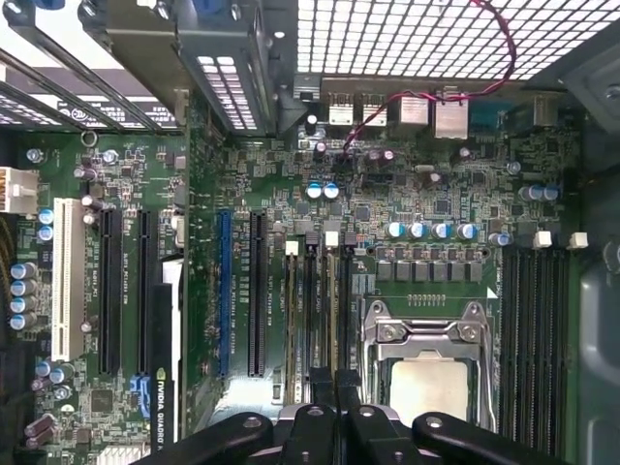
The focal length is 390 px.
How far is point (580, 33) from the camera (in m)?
0.141
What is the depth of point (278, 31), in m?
0.142
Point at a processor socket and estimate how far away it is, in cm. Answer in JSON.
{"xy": [425, 378], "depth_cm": 21.2}
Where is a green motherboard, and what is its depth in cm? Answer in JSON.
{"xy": [456, 194], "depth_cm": 22.0}
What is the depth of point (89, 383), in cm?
21.3
